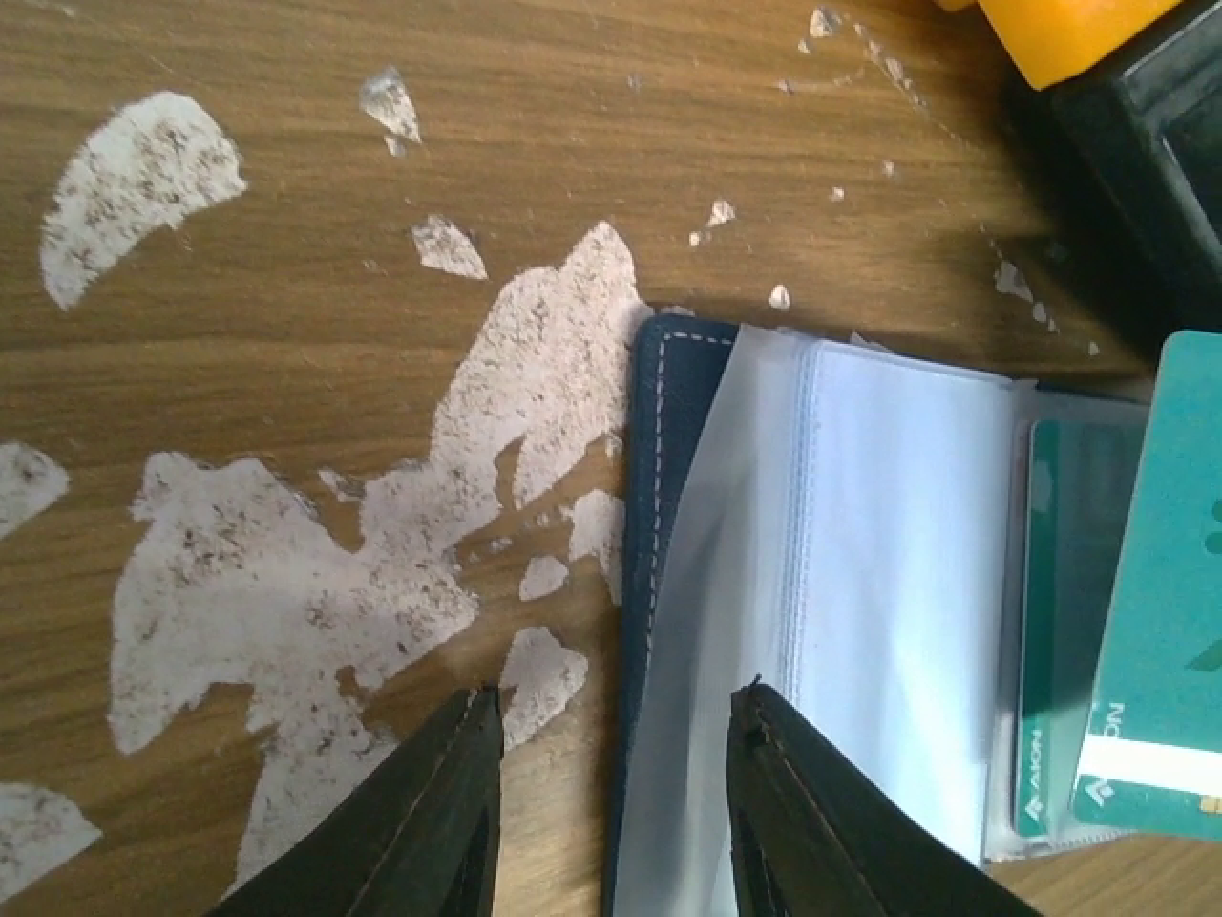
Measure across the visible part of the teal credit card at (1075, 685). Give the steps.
Physical size ≈ 8.4 cm
Edges: (1069, 828), (1087, 423)
Size in the image = √((1087 − 1069)² + (828 − 423)²) = 405 px
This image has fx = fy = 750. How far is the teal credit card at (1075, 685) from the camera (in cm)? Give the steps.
Distance = focal length × physical size / size in the image = 750 × 8.4 / 405 = 15.6 cm
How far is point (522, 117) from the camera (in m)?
0.105
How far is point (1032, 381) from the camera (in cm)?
15.5
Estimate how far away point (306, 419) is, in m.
0.092
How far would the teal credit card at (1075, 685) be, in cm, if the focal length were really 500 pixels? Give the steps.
Distance = focal length × physical size / size in the image = 500 × 8.4 / 405 = 10.4 cm
